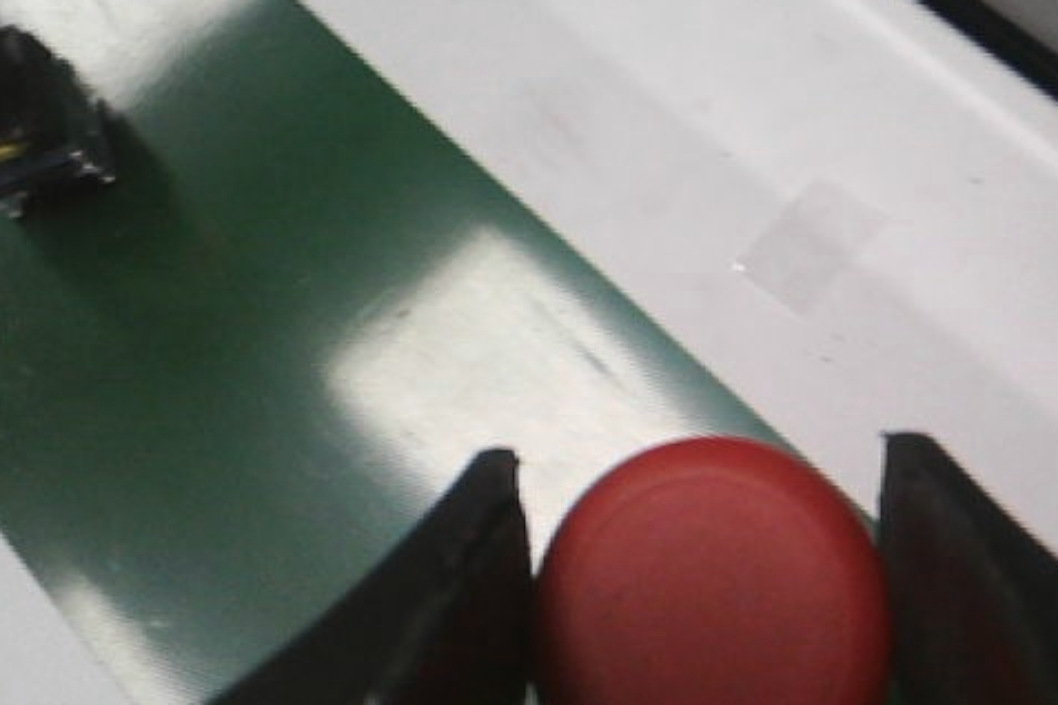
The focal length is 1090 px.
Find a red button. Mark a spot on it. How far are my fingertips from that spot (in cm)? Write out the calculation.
Where the fingertips would meet: pixel (722, 529), depth ≈ 11.7 cm
Red button: pixel (713, 641), depth ≈ 10.2 cm
Ahead = object depth − fingertip depth = 10.2 − 11.7 = -1.5 cm
Right of the fingertips ≈ -0.1 cm
Down from the fingertips ≈ 0.6 cm
Straight-line distance = √(ahead² + right² + down²) = √((-1.5)² + (-0.1)² + 0.6²) = 1.6 cm
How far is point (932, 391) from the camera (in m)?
0.343
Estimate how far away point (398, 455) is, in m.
0.270
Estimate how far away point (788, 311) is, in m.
0.353
